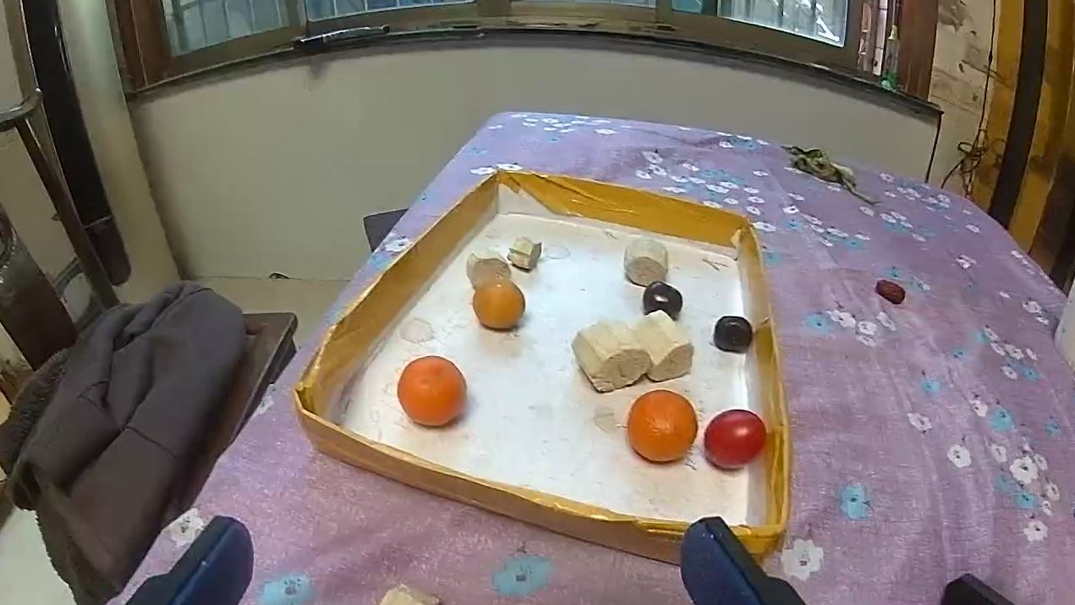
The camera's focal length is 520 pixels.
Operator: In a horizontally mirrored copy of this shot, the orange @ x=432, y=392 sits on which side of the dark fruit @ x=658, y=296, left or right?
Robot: right
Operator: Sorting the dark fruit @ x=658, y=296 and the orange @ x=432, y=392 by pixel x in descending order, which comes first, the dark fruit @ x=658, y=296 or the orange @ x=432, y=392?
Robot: the dark fruit
